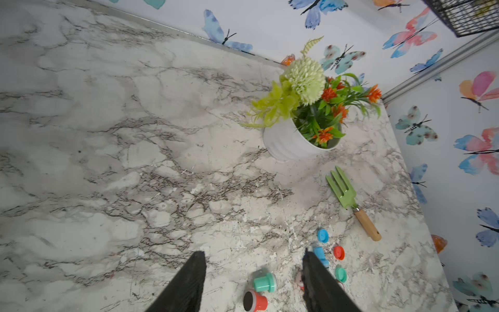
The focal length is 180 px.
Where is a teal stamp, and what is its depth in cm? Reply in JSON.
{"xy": [264, 282], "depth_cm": 28.2}
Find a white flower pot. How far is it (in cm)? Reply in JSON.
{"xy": [286, 143], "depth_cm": 31.0}
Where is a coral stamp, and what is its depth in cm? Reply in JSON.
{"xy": [255, 300], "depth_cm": 26.1}
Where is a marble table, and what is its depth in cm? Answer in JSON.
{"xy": [108, 162], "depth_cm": 25.1}
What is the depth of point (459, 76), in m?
0.583
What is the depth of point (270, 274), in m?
0.290
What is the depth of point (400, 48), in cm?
53.2
